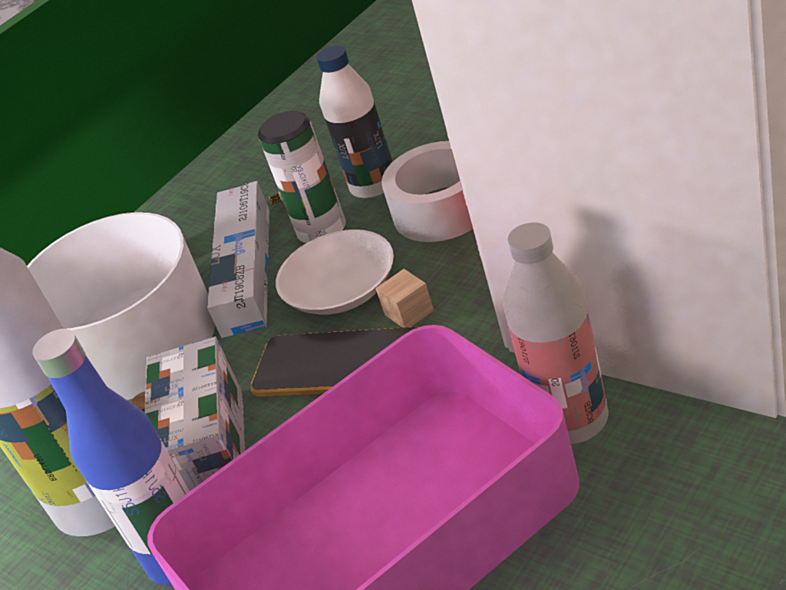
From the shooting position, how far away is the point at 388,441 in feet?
3.10

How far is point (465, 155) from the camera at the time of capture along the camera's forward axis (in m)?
0.86

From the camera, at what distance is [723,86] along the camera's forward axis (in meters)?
0.69

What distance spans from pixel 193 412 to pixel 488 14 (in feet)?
1.30

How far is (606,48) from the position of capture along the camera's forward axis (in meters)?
0.72

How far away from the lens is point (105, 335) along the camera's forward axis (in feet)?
3.35

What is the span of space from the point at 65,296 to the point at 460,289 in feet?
1.31

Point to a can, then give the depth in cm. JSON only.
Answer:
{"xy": [301, 175], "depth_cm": 112.4}

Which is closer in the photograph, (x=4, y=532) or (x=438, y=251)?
(x=4, y=532)

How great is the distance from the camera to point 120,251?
116.7 cm

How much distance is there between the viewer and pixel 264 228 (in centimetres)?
120.4

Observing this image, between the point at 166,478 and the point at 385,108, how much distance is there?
64.2 centimetres

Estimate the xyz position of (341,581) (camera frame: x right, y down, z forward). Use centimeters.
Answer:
(-3.8, 21.1, 84.8)

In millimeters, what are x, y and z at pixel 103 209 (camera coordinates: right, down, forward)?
(-369, -109, 1467)

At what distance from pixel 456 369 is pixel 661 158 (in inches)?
10.64

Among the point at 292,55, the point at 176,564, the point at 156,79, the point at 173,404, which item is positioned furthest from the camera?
the point at 292,55

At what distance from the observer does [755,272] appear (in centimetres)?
77.9

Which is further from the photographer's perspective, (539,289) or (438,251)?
(438,251)
